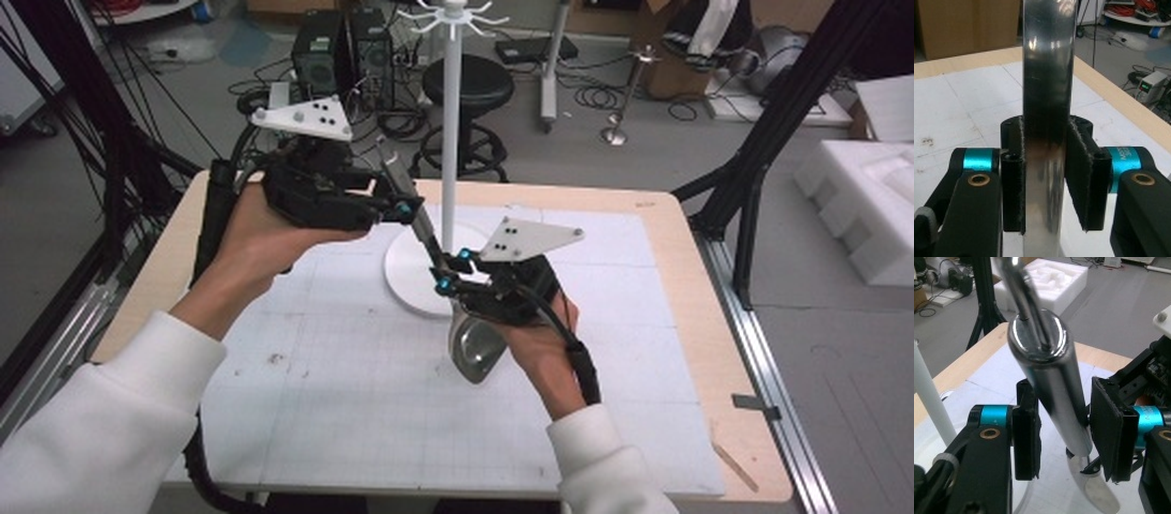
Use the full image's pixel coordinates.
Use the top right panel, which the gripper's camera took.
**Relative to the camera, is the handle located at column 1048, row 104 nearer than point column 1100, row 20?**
Yes

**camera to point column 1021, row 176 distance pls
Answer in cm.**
~7.9 cm

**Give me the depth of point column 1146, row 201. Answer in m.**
~0.062 m

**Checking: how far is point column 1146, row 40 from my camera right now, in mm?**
~2812 mm

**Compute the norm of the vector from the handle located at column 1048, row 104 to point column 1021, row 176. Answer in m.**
~0.023 m

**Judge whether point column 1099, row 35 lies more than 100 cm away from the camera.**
Yes

